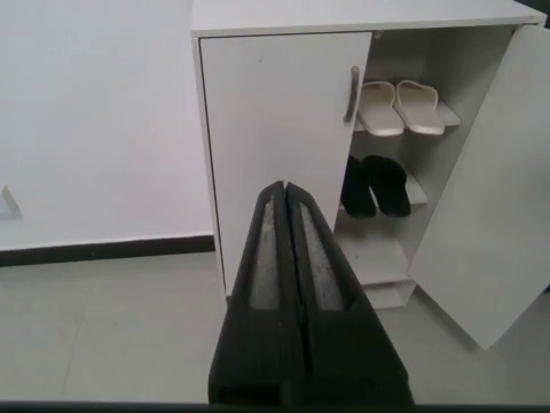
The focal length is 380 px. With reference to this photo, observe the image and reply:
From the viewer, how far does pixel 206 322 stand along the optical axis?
890 mm

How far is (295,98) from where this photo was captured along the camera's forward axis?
1.642 ft

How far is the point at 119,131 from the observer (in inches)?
29.90

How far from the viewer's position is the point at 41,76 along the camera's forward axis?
66.4 centimetres

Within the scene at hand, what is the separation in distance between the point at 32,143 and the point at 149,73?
11.70 inches

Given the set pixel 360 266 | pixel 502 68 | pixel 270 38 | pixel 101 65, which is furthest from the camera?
pixel 360 266

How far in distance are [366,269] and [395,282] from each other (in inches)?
4.68

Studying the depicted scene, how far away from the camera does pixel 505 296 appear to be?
2.119 feet

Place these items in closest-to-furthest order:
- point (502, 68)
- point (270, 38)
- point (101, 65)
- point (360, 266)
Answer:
point (270, 38), point (502, 68), point (101, 65), point (360, 266)

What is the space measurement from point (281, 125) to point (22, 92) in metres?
0.514

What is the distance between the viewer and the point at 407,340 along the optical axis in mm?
893

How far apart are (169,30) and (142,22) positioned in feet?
0.148

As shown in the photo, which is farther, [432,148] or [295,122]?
[432,148]

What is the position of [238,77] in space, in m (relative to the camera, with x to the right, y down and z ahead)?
(-0.045, -0.159, 0.464)

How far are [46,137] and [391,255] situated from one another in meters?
0.801

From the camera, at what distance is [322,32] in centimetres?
45.1

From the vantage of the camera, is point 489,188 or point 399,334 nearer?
point 489,188

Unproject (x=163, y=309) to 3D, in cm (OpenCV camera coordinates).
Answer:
(-27.7, 25.3, 91.0)

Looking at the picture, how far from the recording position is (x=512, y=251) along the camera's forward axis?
610 mm

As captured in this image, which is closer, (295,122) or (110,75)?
(295,122)

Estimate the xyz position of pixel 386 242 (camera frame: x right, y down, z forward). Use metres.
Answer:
(0.270, 0.088, 0.932)

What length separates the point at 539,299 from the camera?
984 mm

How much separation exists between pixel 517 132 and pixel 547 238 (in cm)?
15.7
